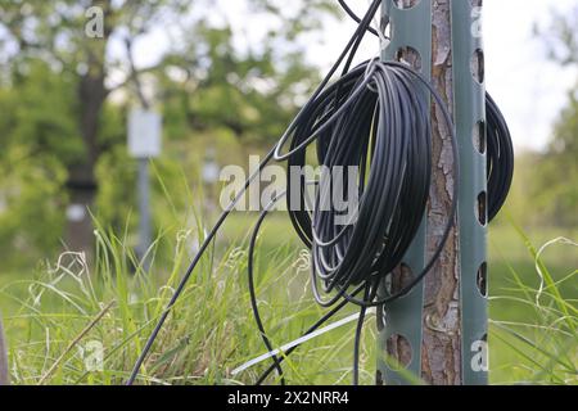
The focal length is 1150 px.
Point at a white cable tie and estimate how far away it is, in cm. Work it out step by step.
Pixel: (298, 342)
Edge pixels: (231, 373), (374, 308)
Apparent span = sqrt((374 - 231)^2 + (373 - 308)^2) = 157 px
True span: about 18.3 cm
Depth = focal length * true span / apparent span = 1150 * 18.3 / 157 = 134.0 cm
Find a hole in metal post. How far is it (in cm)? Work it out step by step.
Pixel: (398, 352)
Edge pixels: (397, 334), (398, 370)
Apparent span = sqrt((398 - 397)^2 + (370 - 334)^2) = 36 px
True span: about 3.9 cm
Depth = focal length * true span / apparent span = 1150 * 3.9 / 36 = 124.6 cm
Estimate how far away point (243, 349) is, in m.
1.450
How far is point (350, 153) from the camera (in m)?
1.342
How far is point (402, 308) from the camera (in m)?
1.235
